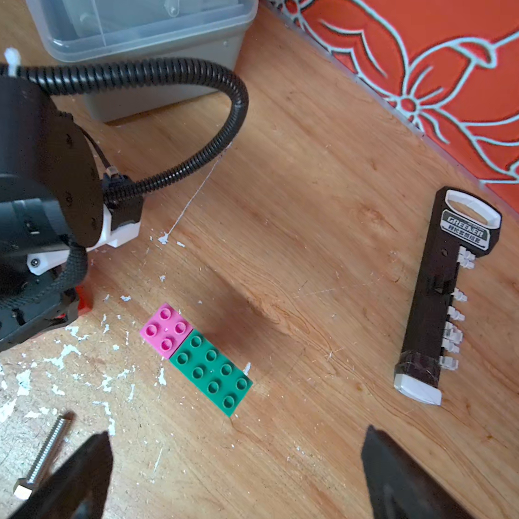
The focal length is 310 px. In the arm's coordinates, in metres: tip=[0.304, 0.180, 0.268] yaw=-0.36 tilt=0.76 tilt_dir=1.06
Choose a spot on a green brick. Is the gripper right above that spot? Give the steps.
Green brick: at (211, 371)
Spot straight below the gripper: (210, 400)
Error right in the picture: about 0.000 m
Error up in the picture: about 0.020 m
Picture right, in the arm's axes = (cos(yaw), sin(yaw)) = (cos(-0.36), sin(-0.36)) = (0.936, -0.352)
Picture up, in the arm's axes = (-sin(yaw), cos(yaw)) = (0.352, 0.936)
Move = error right * picture right + error up * picture up = 0.000 * (0.936, -0.352) + 0.020 * (0.352, 0.936) = (0.007, 0.019) m
Goal = tip + move = (0.304, 0.180) + (0.007, 0.019) = (0.311, 0.199) m
Length of the move = sqrt(0.007^2 + 0.019^2) = 0.02025 m
Lined up (within 0.02 m)? 0.02025 >= 0.02, so no
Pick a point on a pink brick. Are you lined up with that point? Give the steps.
Pink brick: at (165, 330)
Spot straight below the gripper: (210, 400)
Error right in the picture: about -0.038 m
Error up in the picture: about 0.050 m
Picture right, in the arm's axes = (cos(yaw), sin(yaw)) = (cos(-0.36), sin(-0.36)) = (0.936, -0.352)
Picture up, in the arm's axes = (-sin(yaw), cos(yaw)) = (0.352, 0.936)
Move = error right * picture right + error up * picture up = -0.038 * (0.936, -0.352) + 0.050 * (0.352, 0.936) = (-0.018, 0.060) m
Goal = tip + move = (0.304, 0.180) + (-0.018, 0.060) = (0.286, 0.240) m
Length of the move = sqrt((-0.018)^2 + 0.060^2) = 0.063 m
Lined up (within 0.02 m)? 0.063 >= 0.02, so no
